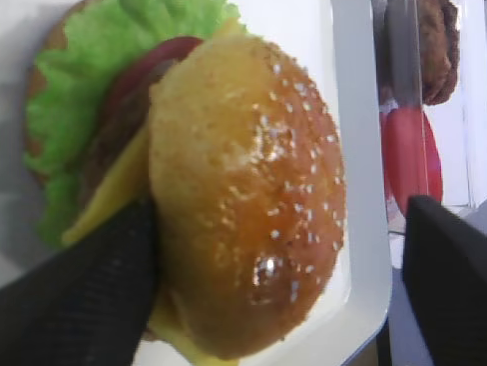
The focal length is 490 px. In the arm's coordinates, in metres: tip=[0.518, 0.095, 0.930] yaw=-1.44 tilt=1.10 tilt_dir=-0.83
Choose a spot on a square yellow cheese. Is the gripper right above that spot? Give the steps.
Square yellow cheese: pixel (107, 206)
Where the gripper would land: (281, 251)
Offset right in the image ≈ -0.029 m
Offset up in the image ≈ 0.011 m
Image right, in the arm's axes = (cos(yaw), sin(yaw)) = (cos(-1.44), sin(-1.44)) = (0.130, -0.991)
Image up, in the arm's axes = (-sin(yaw), cos(yaw)) = (0.991, 0.130)
Move = offset right · image right + offset up · image up = -0.029 · (0.130, -0.991) + 0.011 · (0.991, 0.130) = (0.007, 0.030) m
New position = tip + move = (0.518, 0.095) + (0.007, 0.030) = (0.525, 0.125) m
Distance to move = √(0.007² + 0.030²) = 0.031 m
Lined up (within 0.02 m)? 0.031 ≥ 0.02, so no
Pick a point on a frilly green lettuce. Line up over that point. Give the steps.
Frilly green lettuce: pixel (88, 72)
Where the gripper would land: (281, 251)
Offset right in the image ≈ -0.021 m
Offset up in the image ≈ 0.048 m
Image right, in the arm's axes = (cos(yaw), sin(yaw)) = (cos(-1.44), sin(-1.44)) = (0.130, -0.991)
Image up, in the arm's axes = (-sin(yaw), cos(yaw)) = (0.991, 0.130)
Move = offset right · image right + offset up · image up = -0.021 · (0.130, -0.991) + 0.048 · (0.991, 0.130) = (0.045, 0.027) m
New position = tip + move = (0.518, 0.095) + (0.045, 0.027) = (0.563, 0.122) m
Distance to move = √(0.045² + 0.027²) = 0.052 m
Lined up already (within 0.02 m)? 0.052 ≥ 0.02, so no
